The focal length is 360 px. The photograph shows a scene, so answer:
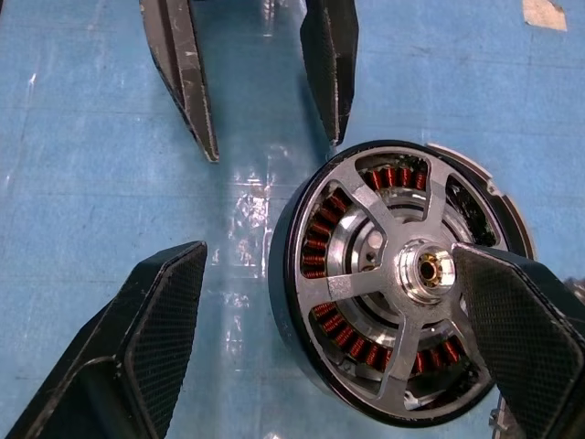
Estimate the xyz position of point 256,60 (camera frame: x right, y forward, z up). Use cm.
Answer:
(-1.6, 17.7, 7.9)

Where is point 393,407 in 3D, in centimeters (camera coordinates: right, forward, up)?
(3.3, 11.1, -5.8)

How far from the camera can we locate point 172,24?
0.11 meters

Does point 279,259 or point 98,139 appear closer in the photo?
point 279,259

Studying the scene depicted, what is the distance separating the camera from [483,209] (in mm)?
130

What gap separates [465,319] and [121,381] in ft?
0.34

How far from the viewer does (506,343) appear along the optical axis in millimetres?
77

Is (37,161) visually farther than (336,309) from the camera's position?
Yes

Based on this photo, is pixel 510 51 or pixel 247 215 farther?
pixel 510 51

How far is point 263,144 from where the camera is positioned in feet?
0.55

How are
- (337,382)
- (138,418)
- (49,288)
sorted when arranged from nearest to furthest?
(138,418)
(337,382)
(49,288)

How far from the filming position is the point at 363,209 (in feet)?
0.41

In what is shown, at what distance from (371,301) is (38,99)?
17.0 cm

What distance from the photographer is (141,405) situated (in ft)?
0.20

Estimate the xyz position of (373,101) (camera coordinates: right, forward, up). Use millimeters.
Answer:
(43, 181, 60)

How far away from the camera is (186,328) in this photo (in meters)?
0.09

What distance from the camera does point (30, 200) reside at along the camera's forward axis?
0.500 ft

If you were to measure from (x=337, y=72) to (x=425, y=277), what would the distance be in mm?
74

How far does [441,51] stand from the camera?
19.3 cm

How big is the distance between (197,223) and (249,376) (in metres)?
0.07

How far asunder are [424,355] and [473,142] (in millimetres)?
119

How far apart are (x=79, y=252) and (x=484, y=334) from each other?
15.1 centimetres

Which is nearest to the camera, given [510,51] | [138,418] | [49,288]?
[138,418]
